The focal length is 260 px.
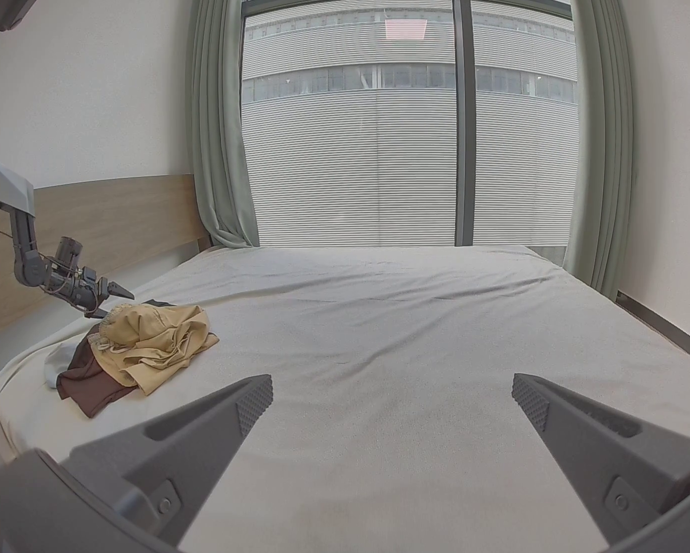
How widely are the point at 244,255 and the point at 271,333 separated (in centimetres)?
88.0

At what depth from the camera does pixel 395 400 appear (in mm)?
449

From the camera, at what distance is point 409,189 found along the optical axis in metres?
1.47

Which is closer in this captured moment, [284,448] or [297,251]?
[284,448]

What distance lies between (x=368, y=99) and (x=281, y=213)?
0.89 meters

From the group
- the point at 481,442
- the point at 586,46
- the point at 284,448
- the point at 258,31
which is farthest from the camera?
the point at 258,31

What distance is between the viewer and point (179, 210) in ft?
4.47

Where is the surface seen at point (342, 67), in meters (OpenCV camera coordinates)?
(-0.062, -1.234, 1.260)

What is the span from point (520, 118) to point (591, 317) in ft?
3.96

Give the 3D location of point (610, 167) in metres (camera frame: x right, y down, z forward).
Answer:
(1.499, -0.599, 0.906)

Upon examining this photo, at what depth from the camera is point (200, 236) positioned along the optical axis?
5.029 ft

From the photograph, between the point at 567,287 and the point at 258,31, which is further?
the point at 258,31

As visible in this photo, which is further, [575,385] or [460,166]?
[460,166]

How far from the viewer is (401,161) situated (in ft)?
4.65

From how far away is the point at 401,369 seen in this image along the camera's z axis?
52.4cm

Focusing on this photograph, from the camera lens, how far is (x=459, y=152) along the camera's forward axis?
4.247ft

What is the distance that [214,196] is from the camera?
1.47m

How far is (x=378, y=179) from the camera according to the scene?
147.7 centimetres

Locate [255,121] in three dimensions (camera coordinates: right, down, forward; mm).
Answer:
(-601, -950, 1448)

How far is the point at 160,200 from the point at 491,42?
206.7 cm

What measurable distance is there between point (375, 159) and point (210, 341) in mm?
1280

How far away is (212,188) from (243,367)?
4.175ft

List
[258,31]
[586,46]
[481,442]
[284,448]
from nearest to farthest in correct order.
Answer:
[481,442], [284,448], [586,46], [258,31]
